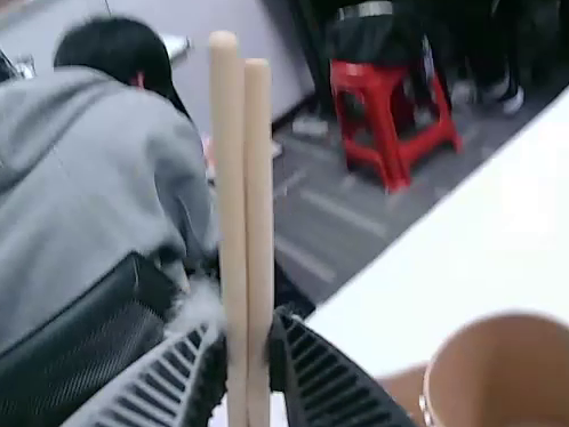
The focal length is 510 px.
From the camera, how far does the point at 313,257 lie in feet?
5.596

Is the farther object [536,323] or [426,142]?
[426,142]

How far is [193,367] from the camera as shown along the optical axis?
0.106 metres

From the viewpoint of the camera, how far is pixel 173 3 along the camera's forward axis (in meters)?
2.033

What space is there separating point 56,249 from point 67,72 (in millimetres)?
290

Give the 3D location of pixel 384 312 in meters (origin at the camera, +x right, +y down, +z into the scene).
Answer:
(0.100, 0.099, 0.516)

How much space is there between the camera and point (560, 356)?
24.8cm

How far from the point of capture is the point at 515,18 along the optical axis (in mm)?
1928

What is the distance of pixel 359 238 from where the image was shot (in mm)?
1695

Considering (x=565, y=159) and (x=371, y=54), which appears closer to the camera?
(x=565, y=159)

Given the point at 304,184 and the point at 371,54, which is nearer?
the point at 371,54

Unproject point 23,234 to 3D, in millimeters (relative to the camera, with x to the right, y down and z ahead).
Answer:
(-360, 29, 700)

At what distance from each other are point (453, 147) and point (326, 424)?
6.306ft

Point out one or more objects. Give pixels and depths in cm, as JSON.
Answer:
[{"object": "paper cup", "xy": [523, 404], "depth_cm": 28.2}]

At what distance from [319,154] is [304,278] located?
72.7 centimetres

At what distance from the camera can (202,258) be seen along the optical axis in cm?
88.6

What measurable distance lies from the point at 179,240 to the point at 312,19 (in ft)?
5.232

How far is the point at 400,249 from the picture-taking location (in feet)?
1.889
